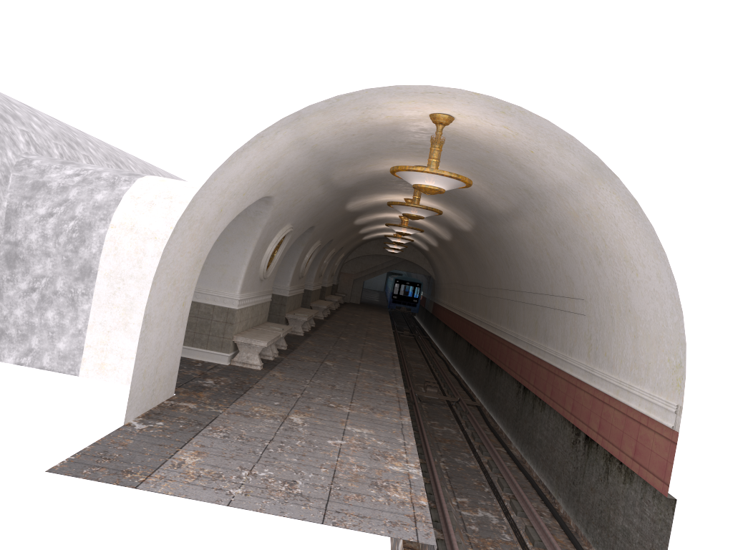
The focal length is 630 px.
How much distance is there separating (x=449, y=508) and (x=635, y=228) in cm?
457

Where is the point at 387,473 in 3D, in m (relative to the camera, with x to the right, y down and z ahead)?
(0.22, 2.04, 6.53)

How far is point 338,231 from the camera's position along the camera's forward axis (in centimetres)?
2065

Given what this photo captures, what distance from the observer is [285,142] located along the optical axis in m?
7.41

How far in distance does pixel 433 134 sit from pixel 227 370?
16.5ft

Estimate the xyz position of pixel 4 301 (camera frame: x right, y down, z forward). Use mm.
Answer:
(-4709, 349, 8262)

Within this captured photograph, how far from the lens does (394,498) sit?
19.2ft

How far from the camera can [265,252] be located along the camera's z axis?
1190 centimetres

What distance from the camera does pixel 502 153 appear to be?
8.48m

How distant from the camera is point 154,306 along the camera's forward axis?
6812 mm

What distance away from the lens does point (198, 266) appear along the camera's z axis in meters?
8.00

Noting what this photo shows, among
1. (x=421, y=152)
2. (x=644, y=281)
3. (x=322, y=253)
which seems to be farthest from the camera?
(x=322, y=253)

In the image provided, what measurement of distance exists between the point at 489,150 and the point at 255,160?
3.27m

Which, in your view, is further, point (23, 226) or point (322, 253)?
point (322, 253)

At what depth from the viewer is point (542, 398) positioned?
11.4 metres

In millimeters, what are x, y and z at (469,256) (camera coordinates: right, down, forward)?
(3178, -565, 19642)

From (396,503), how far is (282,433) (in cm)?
203

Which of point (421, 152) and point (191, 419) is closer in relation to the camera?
point (191, 419)

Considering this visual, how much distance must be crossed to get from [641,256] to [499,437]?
7351mm

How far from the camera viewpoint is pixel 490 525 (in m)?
8.79

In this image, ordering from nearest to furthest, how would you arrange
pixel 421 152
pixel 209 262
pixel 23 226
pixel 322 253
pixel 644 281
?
pixel 644 281 < pixel 23 226 < pixel 421 152 < pixel 209 262 < pixel 322 253

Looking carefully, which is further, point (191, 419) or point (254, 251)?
point (254, 251)

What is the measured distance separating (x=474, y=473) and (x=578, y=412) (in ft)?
8.35
